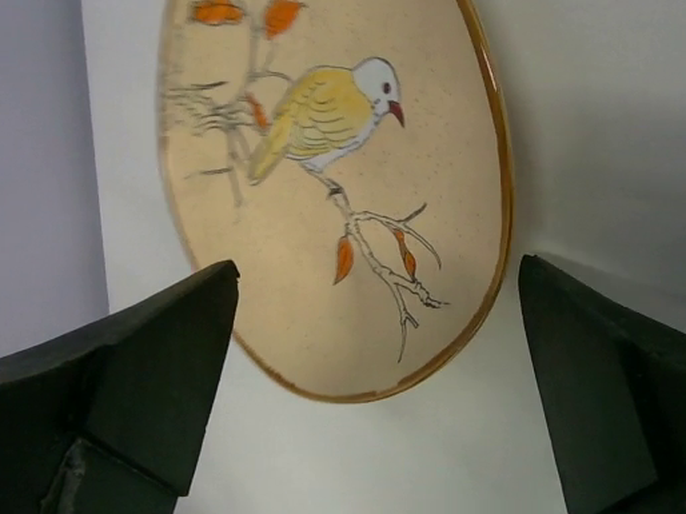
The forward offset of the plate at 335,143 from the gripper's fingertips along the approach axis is 6cm.
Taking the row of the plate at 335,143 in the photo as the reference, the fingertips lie below it.
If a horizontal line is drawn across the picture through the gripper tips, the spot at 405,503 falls below it.
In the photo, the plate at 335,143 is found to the left of the gripper.
